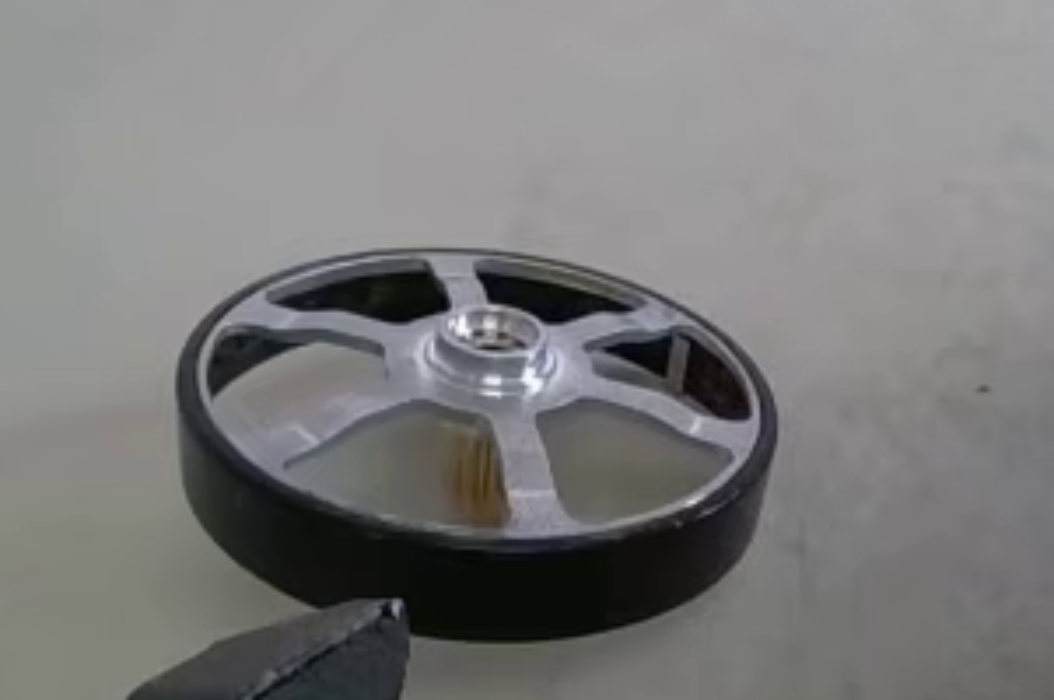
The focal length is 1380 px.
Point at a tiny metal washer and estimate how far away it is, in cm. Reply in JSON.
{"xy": [488, 341], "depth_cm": 18.8}
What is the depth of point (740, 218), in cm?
25.4
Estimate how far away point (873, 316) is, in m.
0.233
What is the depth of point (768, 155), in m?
0.270
